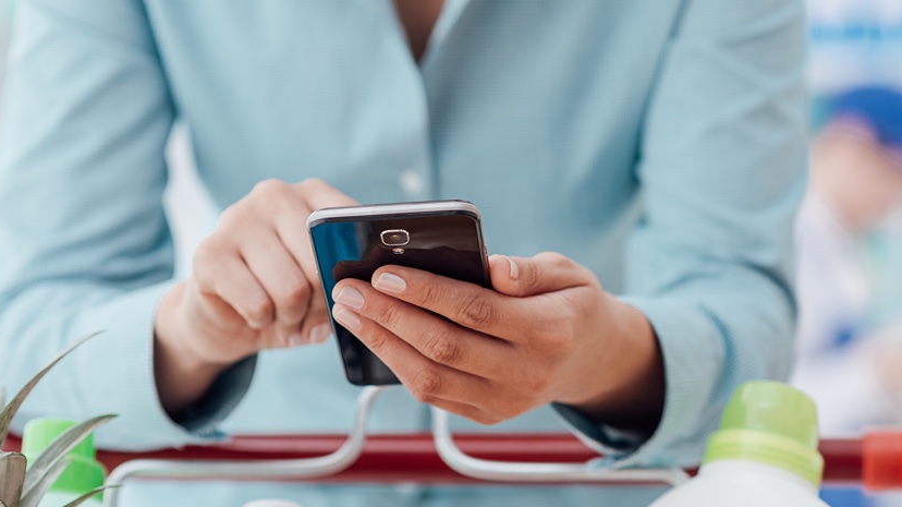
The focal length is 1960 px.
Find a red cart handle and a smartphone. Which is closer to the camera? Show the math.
Red cart handle: pixel (558, 447), depth ≈ 111.9 cm
Smartphone: pixel (393, 244), depth ≈ 82.6 cm
Comparison: 82.6 < 111.9
Closer to the camera: smartphone
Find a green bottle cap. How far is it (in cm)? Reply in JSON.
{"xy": [769, 430], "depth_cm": 91.8}
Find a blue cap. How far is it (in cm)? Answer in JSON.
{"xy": [889, 119], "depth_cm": 324.3}
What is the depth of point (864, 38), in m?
3.93
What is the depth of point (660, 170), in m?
1.21
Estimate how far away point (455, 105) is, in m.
1.22
